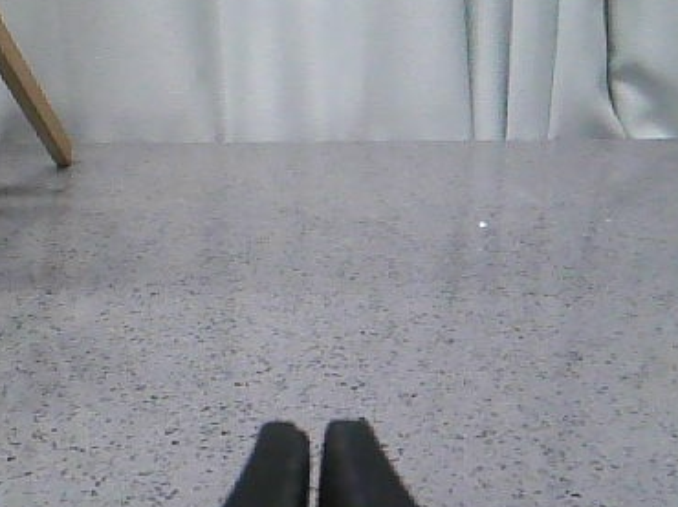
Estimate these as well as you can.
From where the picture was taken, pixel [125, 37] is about 67.8cm away.
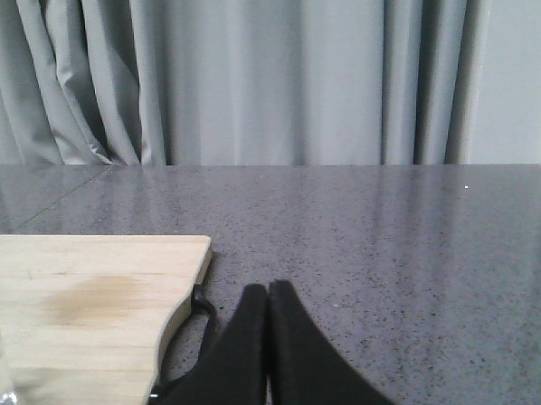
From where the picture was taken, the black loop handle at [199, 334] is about 28.9cm away.
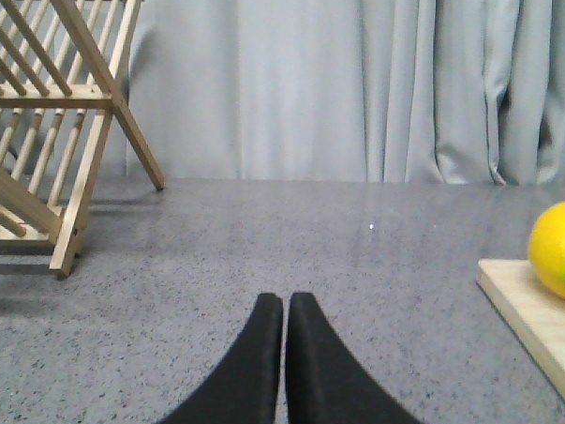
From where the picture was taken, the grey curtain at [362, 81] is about 67.1cm away.
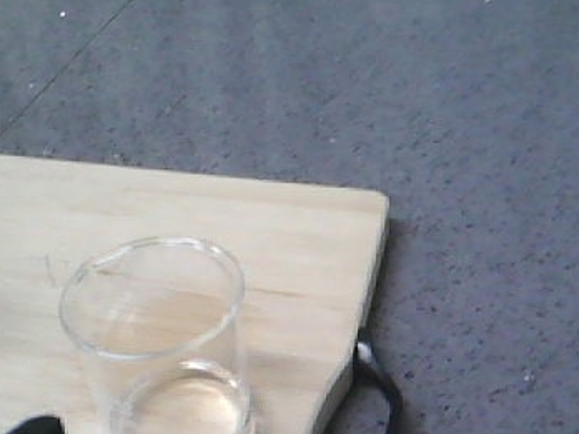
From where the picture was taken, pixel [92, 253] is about 33.7cm away.
